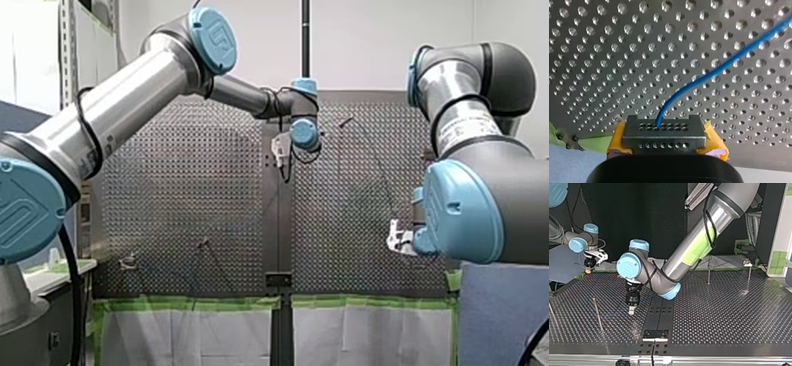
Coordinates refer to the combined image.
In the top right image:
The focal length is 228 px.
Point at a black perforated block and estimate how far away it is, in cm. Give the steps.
Position in the image: (664, 132)
Opposite edges: (622, 134), (705, 134)
Size in the image = 705 - 622 = 83 px
True size ≈ 4.2 cm
Distance from the camera = focal length * true size / size in the image = 228 * 4.2 / 83 = 11.5 cm
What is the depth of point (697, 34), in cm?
20.8
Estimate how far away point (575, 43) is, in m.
0.25
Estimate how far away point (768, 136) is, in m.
0.29
